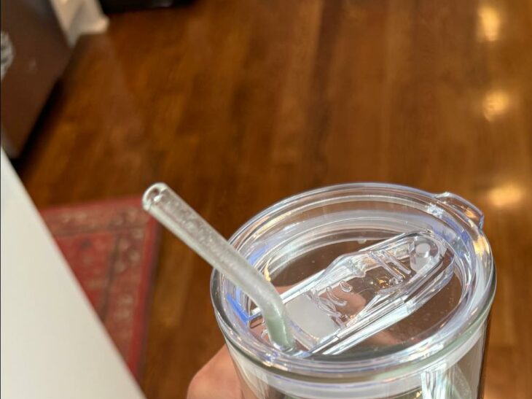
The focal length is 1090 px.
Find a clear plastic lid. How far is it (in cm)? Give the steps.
Pixel: (361, 280)
Endpoints: (213, 300), (491, 260)
Span in pixels = √((491 - 213)² + (300 - 260)²) = 281 px
Physical span ≈ 10.4 cm
Distance from the camera = focal length · physical span / span in pixels = 1090 · 10.4 / 281 = 40.3 cm
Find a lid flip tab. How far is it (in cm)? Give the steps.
Pixel: (365, 292)
Endpoints: (265, 332), (450, 250)
Span in pixels = √((450 - 265)² + (332 - 250)²) = 202 px
Physical span ≈ 7.5 cm
Distance from the camera = focal length · physical span / span in pixels = 1090 · 7.5 / 202 = 40.5 cm
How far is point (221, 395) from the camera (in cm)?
48.3
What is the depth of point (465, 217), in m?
0.407
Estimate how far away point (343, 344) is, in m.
0.384
